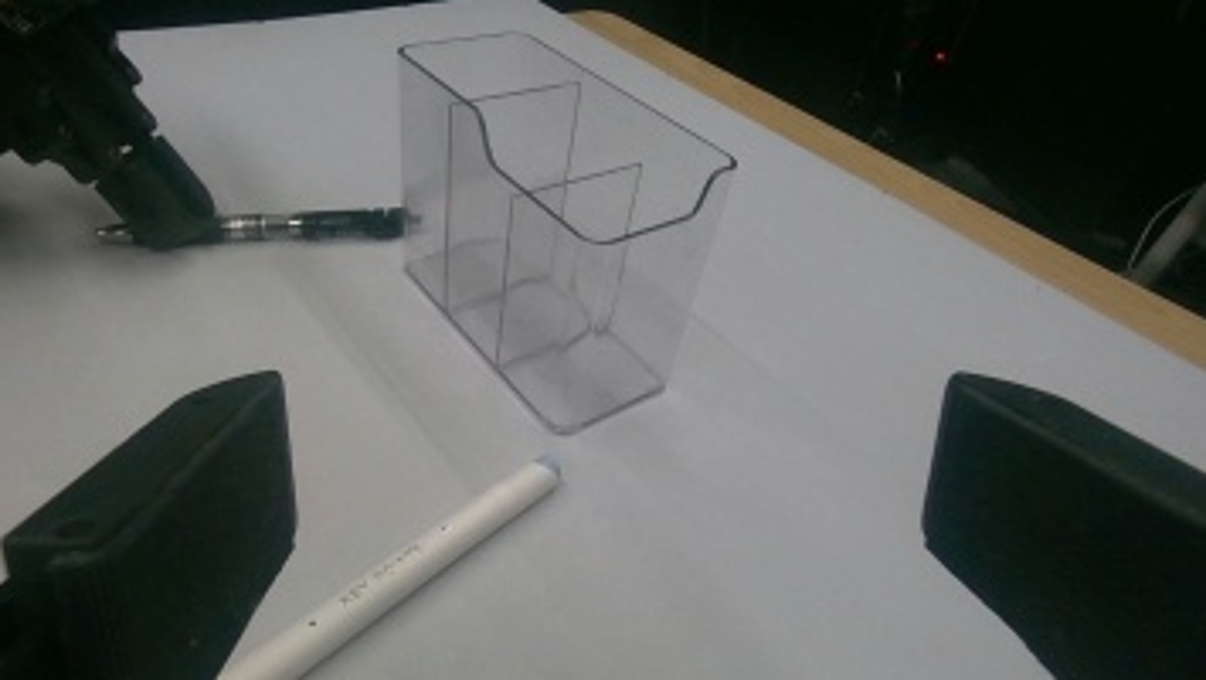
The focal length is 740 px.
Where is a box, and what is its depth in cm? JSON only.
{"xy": [565, 192], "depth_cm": 26.1}
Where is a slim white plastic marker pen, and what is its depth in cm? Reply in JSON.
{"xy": [263, 674], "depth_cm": 19.2}
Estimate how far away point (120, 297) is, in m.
0.31
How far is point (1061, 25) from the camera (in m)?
1.61
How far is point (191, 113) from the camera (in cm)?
43.9
